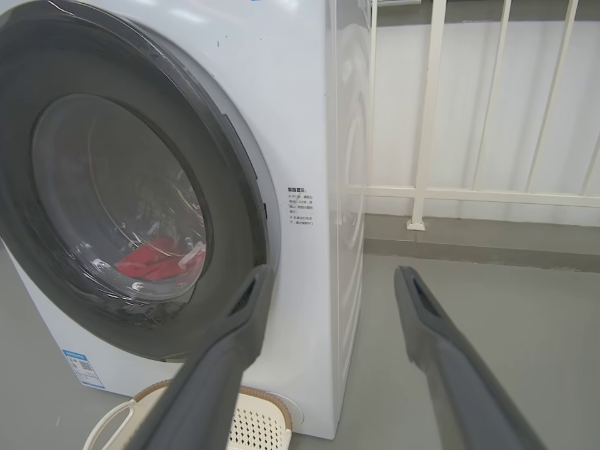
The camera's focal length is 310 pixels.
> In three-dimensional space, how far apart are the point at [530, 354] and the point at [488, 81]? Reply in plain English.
A string stretched from the point at [530, 354] to the point at [488, 81] would measure 38.2 in.
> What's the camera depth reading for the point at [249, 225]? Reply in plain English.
Seen from the camera, the point at [249, 225] lies at a depth of 13.3 in.
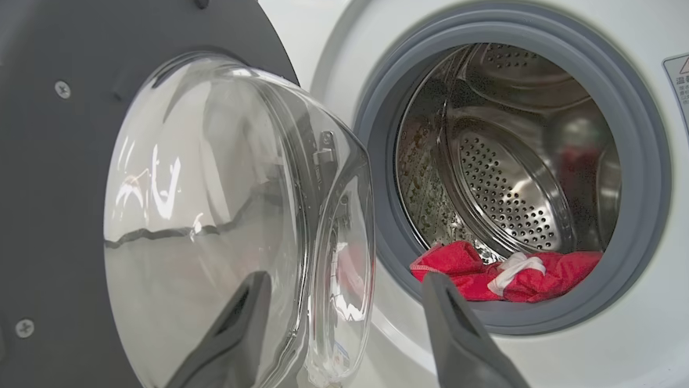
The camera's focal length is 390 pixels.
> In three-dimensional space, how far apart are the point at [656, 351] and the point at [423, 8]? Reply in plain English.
A string stretched from the point at [656, 351] to the point at [423, 8] would measure 14.9 in.
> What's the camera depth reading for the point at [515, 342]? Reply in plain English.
Seen from the camera, the point at [515, 342] lies at a depth of 16.2 in.
